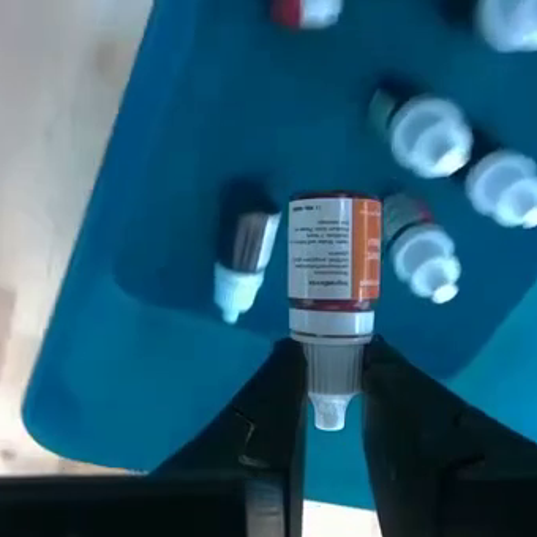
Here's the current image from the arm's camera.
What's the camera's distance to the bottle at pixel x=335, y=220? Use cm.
~9.7 cm
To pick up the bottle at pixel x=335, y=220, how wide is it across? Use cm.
~1.6 cm
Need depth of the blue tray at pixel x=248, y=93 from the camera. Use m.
~0.160 m
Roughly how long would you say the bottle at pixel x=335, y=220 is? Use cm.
~4.6 cm
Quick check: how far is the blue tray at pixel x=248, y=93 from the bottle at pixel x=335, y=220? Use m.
~0.081 m
